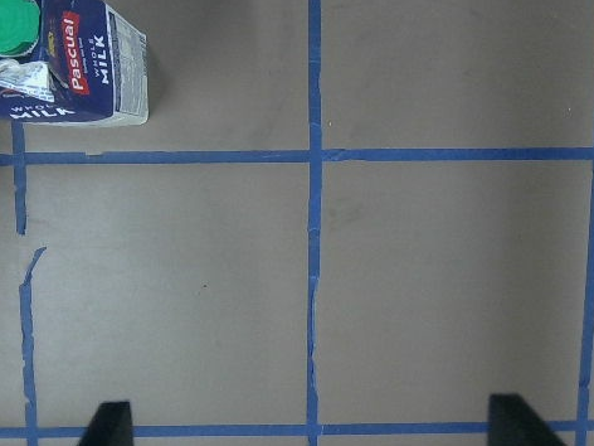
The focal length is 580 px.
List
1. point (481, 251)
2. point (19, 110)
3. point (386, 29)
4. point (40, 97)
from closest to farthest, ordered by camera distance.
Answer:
point (40, 97) → point (19, 110) → point (386, 29) → point (481, 251)

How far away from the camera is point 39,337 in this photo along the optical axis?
0.493 meters

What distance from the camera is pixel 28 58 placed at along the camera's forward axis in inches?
10.97

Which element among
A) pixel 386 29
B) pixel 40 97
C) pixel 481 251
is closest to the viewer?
pixel 40 97

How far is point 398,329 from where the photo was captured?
51.1cm

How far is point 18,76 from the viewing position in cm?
27.1

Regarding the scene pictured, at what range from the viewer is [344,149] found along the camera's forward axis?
483 millimetres

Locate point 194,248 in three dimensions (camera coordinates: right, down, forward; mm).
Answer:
(-87, 22, 489)

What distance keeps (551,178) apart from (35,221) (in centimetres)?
43.4

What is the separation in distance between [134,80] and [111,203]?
0.117 meters

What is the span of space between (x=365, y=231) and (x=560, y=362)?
20.8 centimetres

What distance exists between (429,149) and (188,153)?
0.658 feet

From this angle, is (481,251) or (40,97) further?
(481,251)

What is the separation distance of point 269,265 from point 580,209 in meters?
0.267

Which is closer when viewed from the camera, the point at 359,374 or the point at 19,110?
the point at 19,110

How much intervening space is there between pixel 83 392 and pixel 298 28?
1.178 feet

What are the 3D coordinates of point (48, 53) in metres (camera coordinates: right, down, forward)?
(-0.121, -0.082, 0.274)

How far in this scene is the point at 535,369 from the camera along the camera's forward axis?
0.524 metres

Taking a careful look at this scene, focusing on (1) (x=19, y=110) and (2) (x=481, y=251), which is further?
(2) (x=481, y=251)

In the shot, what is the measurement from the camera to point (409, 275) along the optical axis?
50.3 centimetres

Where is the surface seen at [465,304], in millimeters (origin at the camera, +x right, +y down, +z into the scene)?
(144, 69, 511)

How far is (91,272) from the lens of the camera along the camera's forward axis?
0.487 m

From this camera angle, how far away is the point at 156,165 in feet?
1.560
